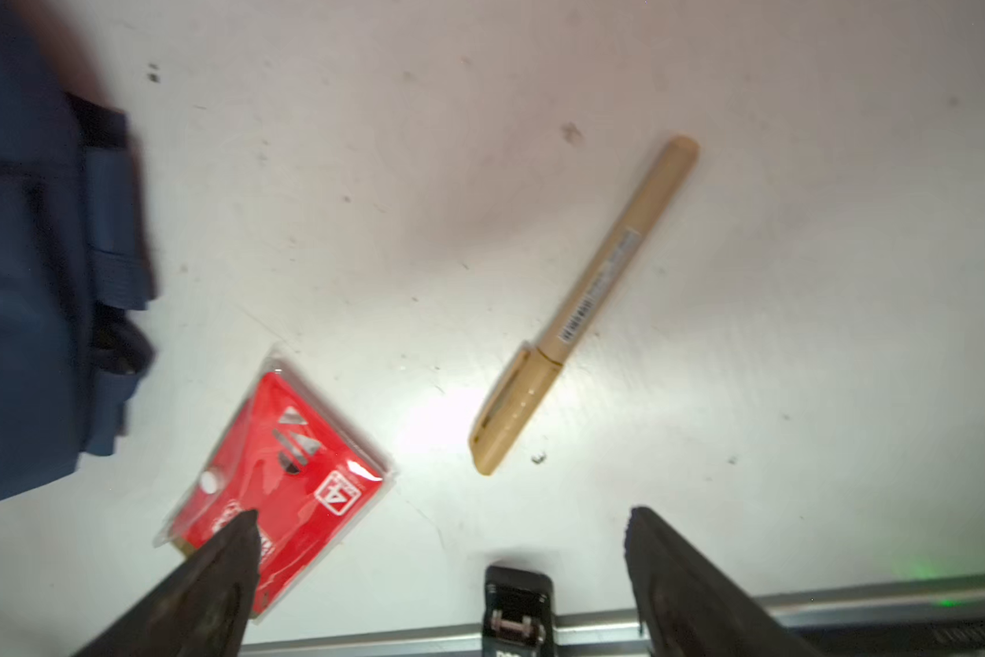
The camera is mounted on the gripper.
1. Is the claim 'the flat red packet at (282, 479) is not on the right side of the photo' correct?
yes
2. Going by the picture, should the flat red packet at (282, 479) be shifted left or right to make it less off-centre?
right
